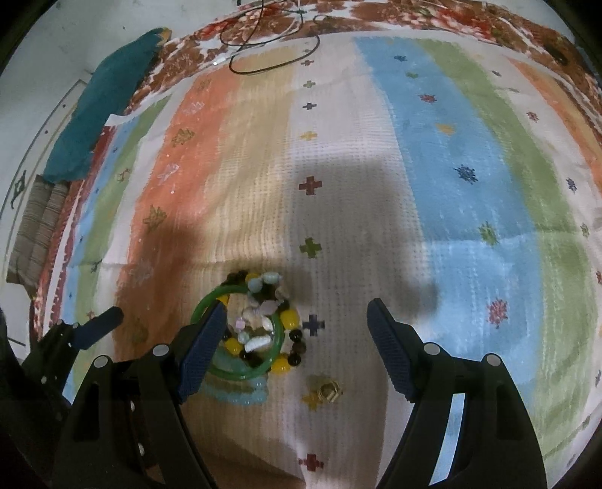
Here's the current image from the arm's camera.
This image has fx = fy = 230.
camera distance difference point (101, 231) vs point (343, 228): 103 millimetres.
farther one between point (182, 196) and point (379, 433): Point (182, 196).
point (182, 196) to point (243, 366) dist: 192 millimetres.
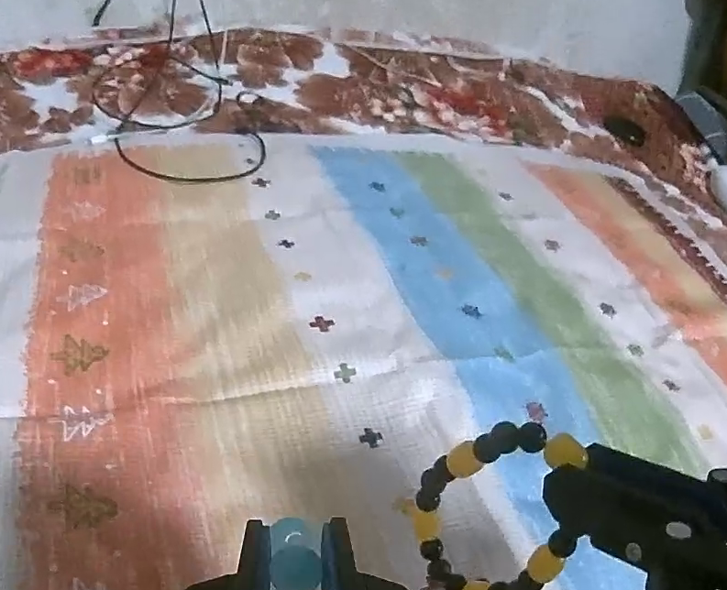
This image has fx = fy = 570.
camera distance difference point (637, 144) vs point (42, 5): 261 millimetres.
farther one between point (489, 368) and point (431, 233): Point (431, 233).
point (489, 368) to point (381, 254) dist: 164 millimetres.
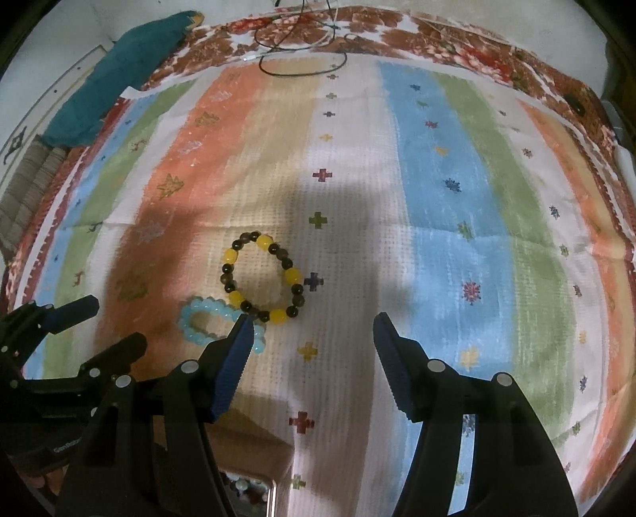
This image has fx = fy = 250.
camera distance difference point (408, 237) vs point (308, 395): 40 millimetres.
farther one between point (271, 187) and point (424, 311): Point (271, 187).
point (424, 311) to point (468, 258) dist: 69 millimetres.
